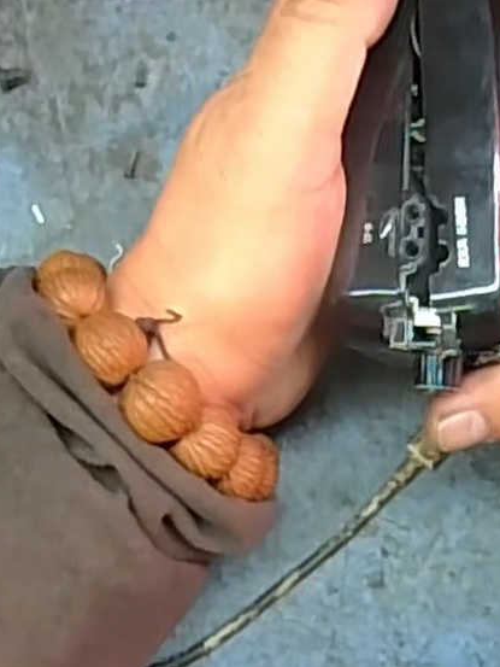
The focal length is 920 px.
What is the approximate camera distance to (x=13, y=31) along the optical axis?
353 millimetres

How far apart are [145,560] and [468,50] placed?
14.8 cm

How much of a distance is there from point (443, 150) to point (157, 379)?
0.09 m

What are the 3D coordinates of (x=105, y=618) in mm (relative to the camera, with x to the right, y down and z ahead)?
(-35, 68, 223)

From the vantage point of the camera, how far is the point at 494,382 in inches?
9.37

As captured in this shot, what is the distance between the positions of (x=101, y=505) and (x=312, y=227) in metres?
0.08

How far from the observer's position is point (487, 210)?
221 mm

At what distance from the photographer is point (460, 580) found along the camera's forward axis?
0.32 meters

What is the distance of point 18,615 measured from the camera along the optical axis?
8.47 inches

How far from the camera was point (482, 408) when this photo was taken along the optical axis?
24.0 cm

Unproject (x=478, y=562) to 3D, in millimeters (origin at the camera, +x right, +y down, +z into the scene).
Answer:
(78, 77, 319)

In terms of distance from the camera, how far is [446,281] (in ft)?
0.72

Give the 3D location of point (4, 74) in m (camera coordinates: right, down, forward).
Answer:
(-0.094, -0.099, 0.345)

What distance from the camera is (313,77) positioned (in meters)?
0.22

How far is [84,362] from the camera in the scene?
8.31 inches

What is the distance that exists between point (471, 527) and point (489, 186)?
0.471 feet

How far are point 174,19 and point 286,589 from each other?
0.21m

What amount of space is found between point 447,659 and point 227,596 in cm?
7.6
